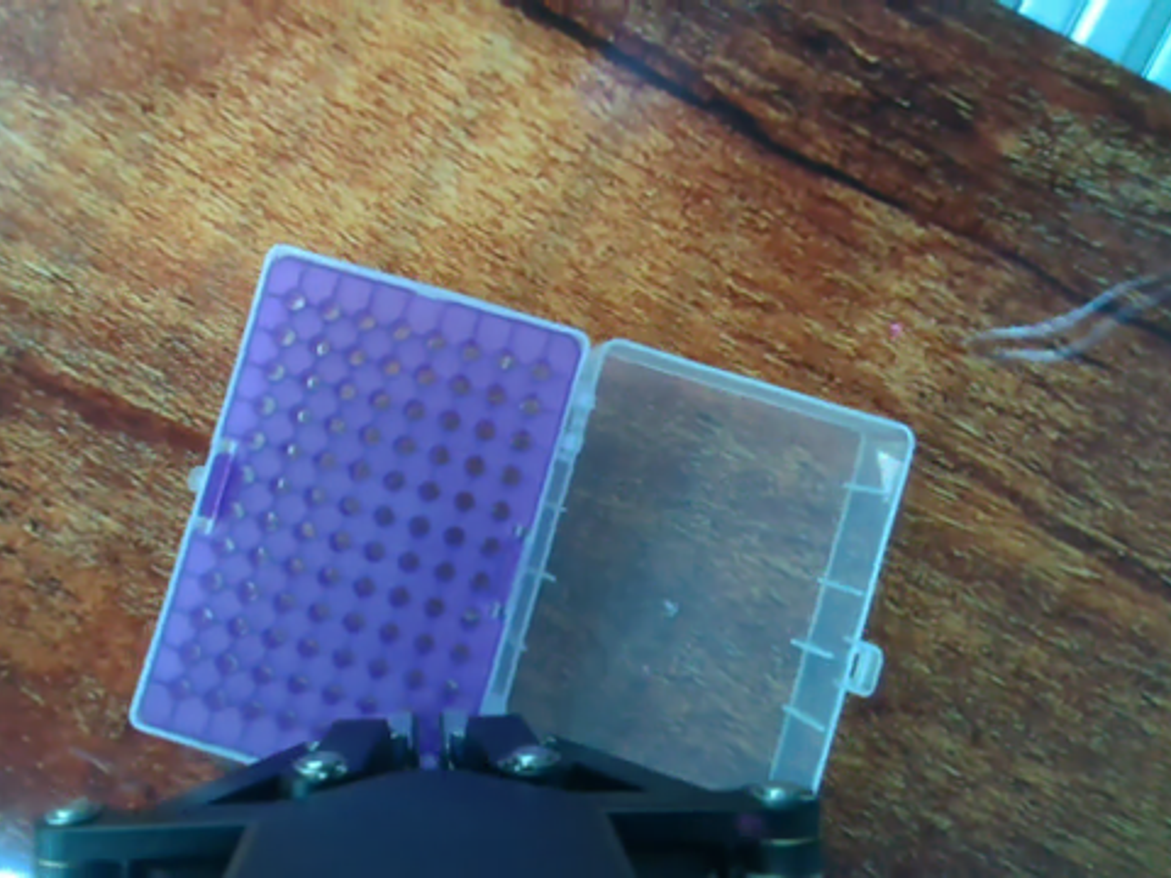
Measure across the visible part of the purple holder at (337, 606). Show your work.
Actual size ≈ 8.0 cm
Opposite edges: (202, 483), (515, 577)
Size in pixels = √((515 - 202)² + (577 - 483)²) = 327 px
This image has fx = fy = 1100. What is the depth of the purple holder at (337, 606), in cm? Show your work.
Distance = focal length × actual size / size in pixels = 1100 × 8.0 / 327 = 26.9 cm
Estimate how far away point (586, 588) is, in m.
0.307
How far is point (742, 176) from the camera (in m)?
0.312
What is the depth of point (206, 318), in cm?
31.6
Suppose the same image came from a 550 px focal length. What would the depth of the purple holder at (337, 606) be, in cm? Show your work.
Distance = focal length × actual size / size in pixels = 550 × 8.0 / 327 = 13.5 cm
